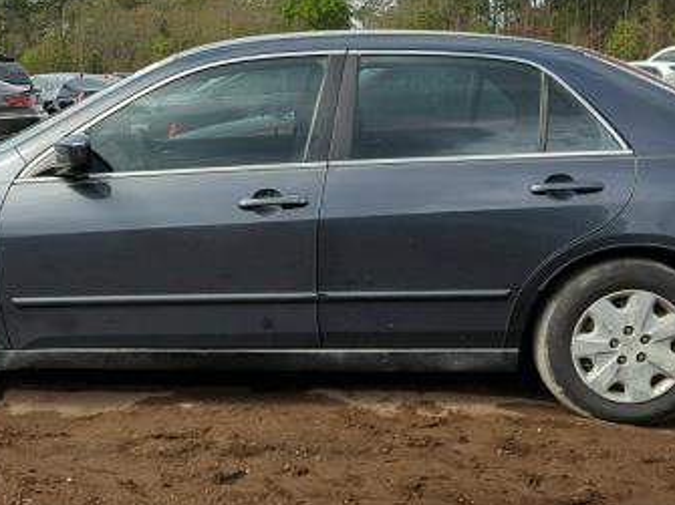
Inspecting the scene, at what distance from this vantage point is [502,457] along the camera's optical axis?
14.9 feet

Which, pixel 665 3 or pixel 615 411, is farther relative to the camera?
pixel 665 3

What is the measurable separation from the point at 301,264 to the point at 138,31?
2174 inches

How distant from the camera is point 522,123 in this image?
508 cm

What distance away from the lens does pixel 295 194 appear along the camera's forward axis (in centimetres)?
491

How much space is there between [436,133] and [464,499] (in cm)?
163

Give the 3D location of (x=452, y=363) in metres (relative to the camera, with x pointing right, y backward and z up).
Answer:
(0.46, -5.01, -0.45)

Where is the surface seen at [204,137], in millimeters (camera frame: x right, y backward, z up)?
(-551, -5040, 476)

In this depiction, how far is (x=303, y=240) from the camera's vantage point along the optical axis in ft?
16.0

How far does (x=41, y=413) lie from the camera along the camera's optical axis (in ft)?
16.4

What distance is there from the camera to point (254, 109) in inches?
200

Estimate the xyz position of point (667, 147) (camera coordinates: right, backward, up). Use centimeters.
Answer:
(133, -503, 42)

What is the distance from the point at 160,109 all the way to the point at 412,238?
118 centimetres

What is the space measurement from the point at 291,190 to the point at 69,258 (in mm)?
938

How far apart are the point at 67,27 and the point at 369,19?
20.8 metres

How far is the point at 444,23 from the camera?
46.2m

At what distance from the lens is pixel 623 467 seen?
14.6 ft

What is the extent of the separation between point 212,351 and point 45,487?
1079 millimetres

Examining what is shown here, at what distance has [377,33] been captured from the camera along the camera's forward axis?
17.5 ft

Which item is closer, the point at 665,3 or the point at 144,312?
the point at 144,312
